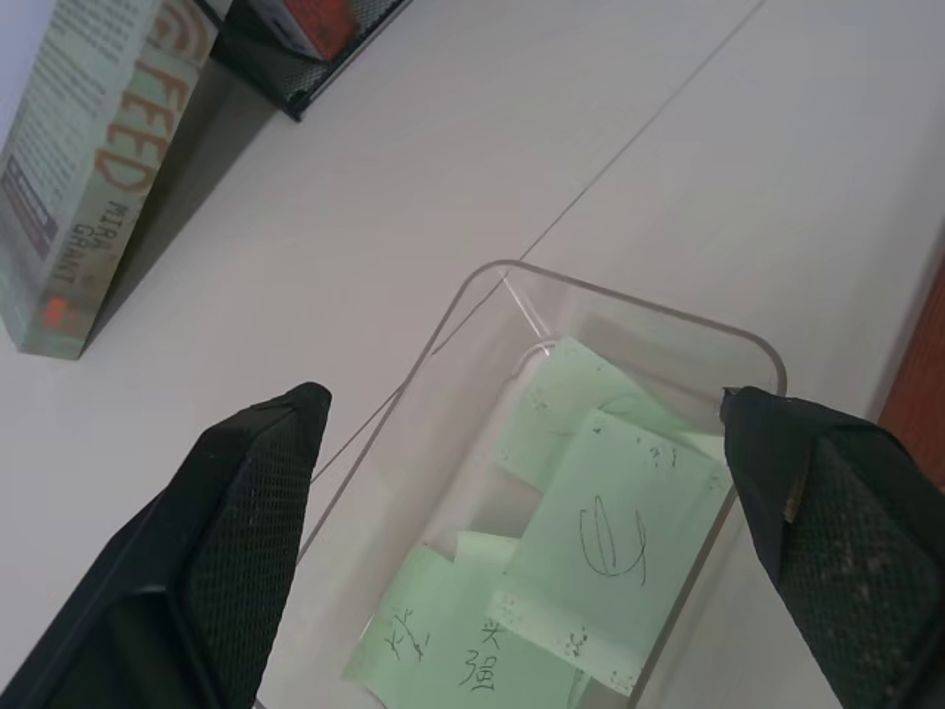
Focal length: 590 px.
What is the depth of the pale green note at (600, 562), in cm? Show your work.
Actual size ≈ 6.9 cm
Endpoints: (555, 653), (662, 439)
Size in the image = √((662 - 555)² + (653 - 439)²) = 239 px
Depth = focal length × actual size / size in the image = 590 × 6.9 / 239 = 17.0 cm
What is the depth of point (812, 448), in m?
0.073
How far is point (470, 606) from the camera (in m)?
0.186
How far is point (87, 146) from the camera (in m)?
0.317
